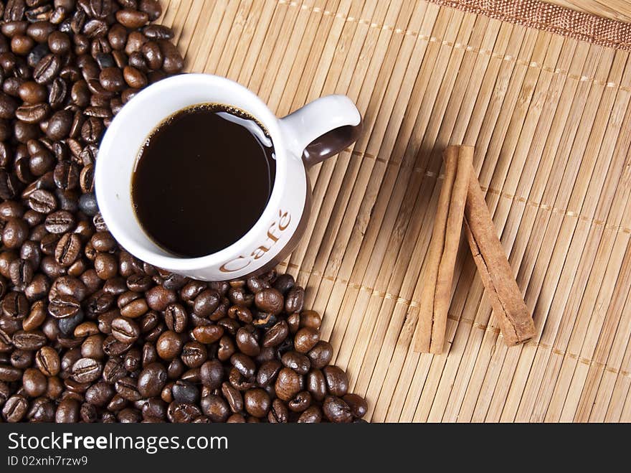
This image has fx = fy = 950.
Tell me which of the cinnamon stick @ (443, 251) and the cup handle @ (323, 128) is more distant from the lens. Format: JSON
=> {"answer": "cinnamon stick"}
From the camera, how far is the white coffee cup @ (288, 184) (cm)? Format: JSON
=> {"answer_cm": 30.4}
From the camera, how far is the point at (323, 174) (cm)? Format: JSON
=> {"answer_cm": 37.4}
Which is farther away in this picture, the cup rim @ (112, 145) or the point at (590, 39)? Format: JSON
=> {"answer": "point at (590, 39)"}
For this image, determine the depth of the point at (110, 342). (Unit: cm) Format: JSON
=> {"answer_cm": 35.6}
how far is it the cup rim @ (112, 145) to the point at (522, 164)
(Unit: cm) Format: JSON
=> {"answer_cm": 16.0}
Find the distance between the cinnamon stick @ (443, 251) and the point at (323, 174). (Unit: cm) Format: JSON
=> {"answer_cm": 5.6}
